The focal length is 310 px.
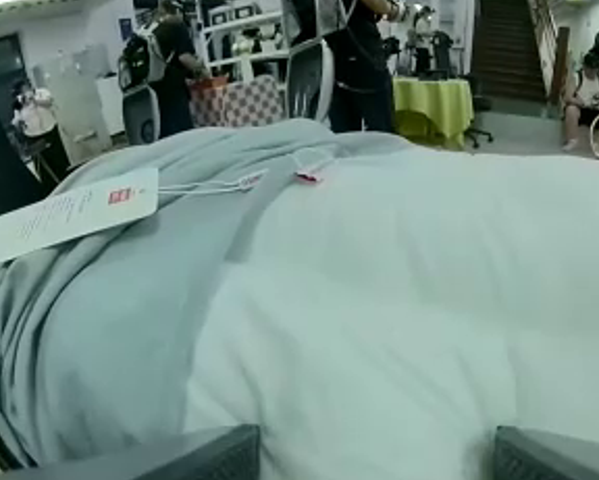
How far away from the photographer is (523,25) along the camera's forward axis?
4830 mm

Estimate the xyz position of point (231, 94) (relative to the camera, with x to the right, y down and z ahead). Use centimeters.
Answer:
(-53.5, -110.1, 235.7)

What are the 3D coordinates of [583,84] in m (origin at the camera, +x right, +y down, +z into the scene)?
(2.912, -1.817, 2.379)

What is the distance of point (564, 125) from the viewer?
2.64 m

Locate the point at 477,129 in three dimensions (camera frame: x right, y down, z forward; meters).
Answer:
(1.926, -1.295, 3.091)

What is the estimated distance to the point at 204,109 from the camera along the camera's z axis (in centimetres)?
247.8

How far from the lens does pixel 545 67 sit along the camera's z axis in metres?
4.30

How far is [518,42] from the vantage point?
4.71 meters

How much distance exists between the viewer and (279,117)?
2846mm

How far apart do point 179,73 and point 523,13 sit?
23.390ft

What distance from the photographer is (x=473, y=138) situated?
2948 mm

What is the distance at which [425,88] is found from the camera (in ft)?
5.72

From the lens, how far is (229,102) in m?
2.36
